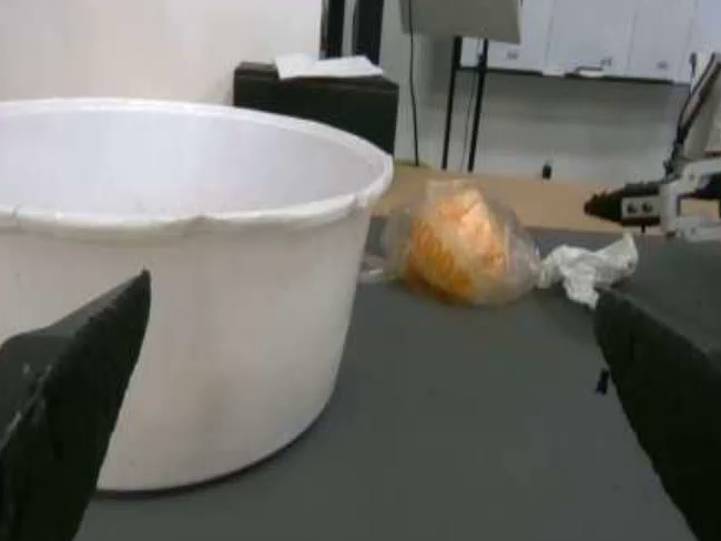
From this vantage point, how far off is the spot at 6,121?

About 28.5 cm

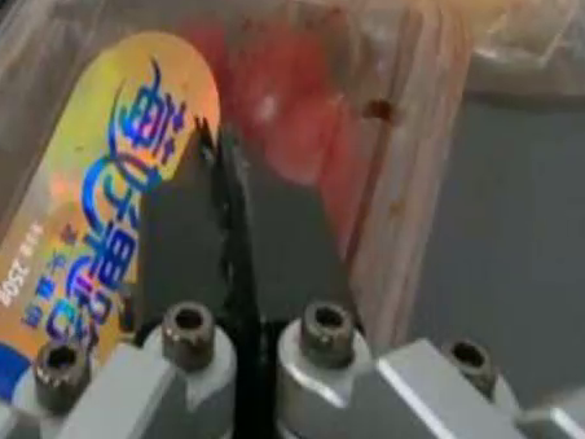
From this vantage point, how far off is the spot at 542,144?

About 15.3 cm

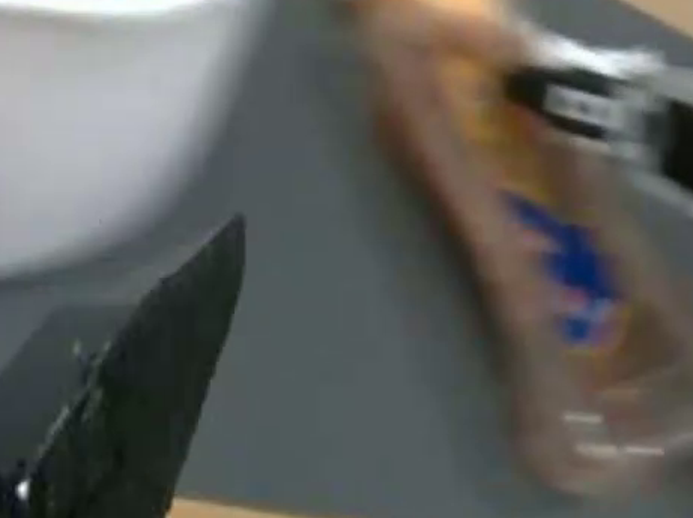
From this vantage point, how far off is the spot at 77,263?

About 25.1 cm

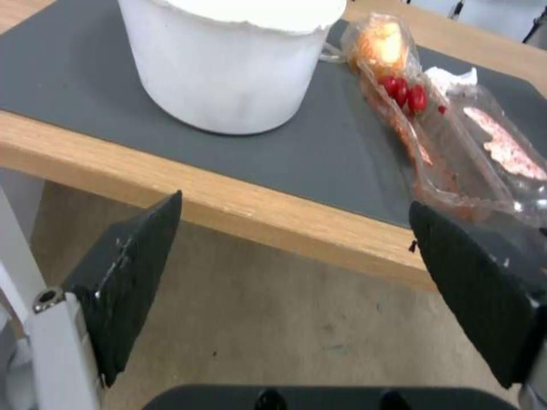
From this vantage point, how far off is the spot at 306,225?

About 22.9 cm

